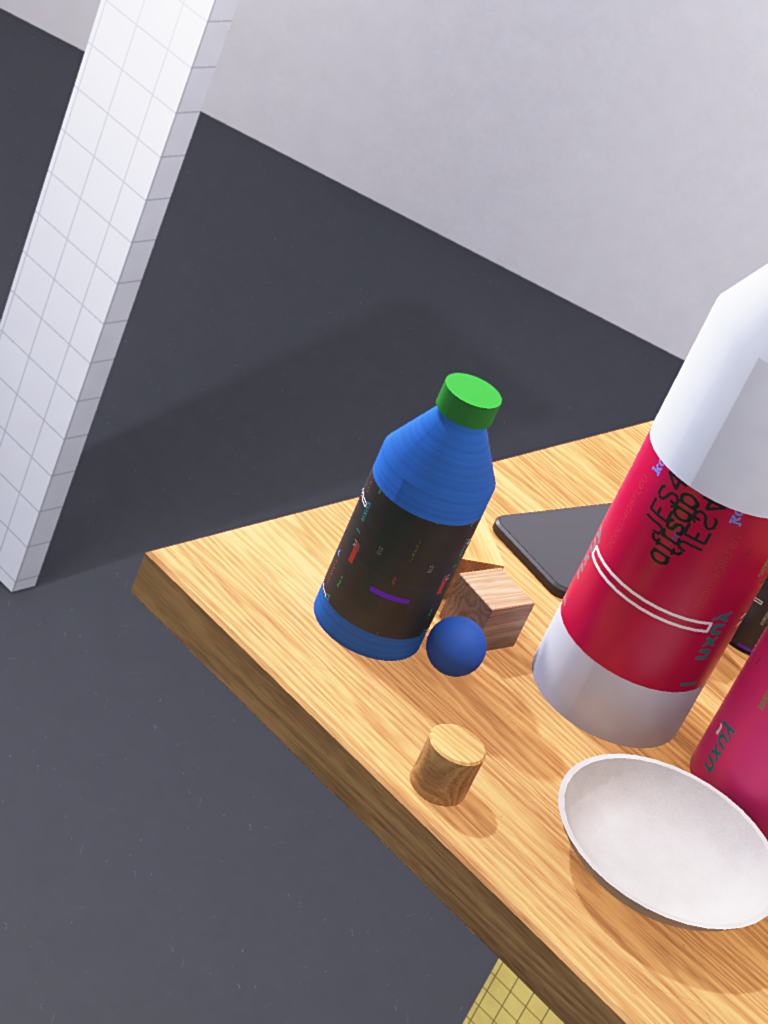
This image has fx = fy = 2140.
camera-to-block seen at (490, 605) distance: 113.5 centimeters
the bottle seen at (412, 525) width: 6.0 centimeters
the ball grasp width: 3.1 centimeters
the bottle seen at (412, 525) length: 15.8 centimeters
